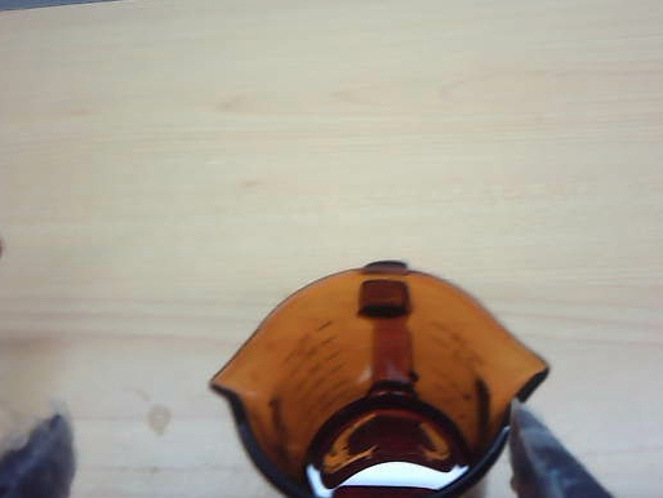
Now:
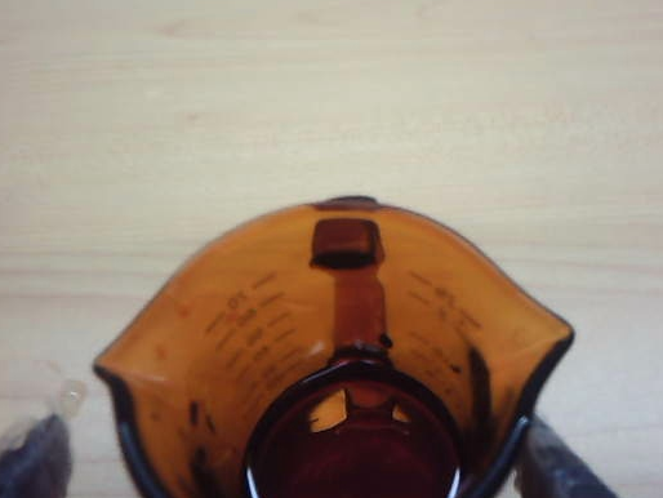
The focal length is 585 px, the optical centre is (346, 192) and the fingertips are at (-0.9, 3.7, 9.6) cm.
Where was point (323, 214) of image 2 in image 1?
[367, 277]
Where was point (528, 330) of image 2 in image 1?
[517, 366]
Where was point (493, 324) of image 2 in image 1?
[493, 361]
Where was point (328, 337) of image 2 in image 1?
[368, 371]
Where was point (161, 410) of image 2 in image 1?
[258, 416]
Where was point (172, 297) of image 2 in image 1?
[263, 336]
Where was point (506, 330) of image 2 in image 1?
[502, 366]
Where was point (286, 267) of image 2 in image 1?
[340, 316]
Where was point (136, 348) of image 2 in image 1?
[238, 372]
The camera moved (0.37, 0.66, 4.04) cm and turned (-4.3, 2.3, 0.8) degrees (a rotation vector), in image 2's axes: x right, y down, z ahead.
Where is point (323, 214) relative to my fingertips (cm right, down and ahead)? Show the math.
Match in image 1: (367, 277)
Lens distortion: small
Without the rotation = (367, 277) rotated by (4.3, -2.3, -0.8) degrees = (344, 232)
Disparity in x = 344 - 323 = 21 px
Pixels from centre = 344 - 346 = -2 px
Depth = (focal length · move right - pixels from centre · move ahead) / disparity = (585 · 0.37 - (-2) · 4.04) / 21 = (216.45 - (-8.08)) / 21 = 224.53 / 21 = 10.7 cm
Right of the camera = (x - centre x) · depth / focal length = (323 - 346) · 10.7 / 585 = -0.4 cm
Down from the camera = (y - centre y) · depth / focal length = (214 - 192) · 10.7 / 585 = 0.4 cm
Offset = (right, down, depth) - fingertips = (-0.4, 0.4, 10.7) - (-0.9, 3.7, 9.6) = (0.5, -3.3, 1.1) cm
Is that point where the fingertips would close? no
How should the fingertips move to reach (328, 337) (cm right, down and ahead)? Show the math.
Match in image 1: (368, 371)
Lens distortion: small
Without the rotation = (368, 371) rotated by (4.3, -2.3, -0.8) degrees = (346, 324)
Disparity in x = 346 - 328 = 18 px
Pixels from centre = 346 - 346 = 0 px
Depth = (focal length · move right - pixels from centre · move ahead) / disparity = (585 · 0.37 - 0 · 4.04) / 18 = (216.45 - 0) / 18 = 216.45 / 18 = 12.0 cm
Right of the camera = (x - centre x) · depth / focal length = (328 - 346) · 12.0 / 585 = -0.4 cm
Down from the camera = (y - centre y) · depth / focal length = (337 - 192) · 12.0 / 585 = 3.0 cm
Offset = (right, down, depth) - fingertips = (-0.4, 3.0, 12.0) - (-0.9, 3.7, 9.6) = (0.5, -0.7, 2.4) cm
Is that point where the fingertips would close? no
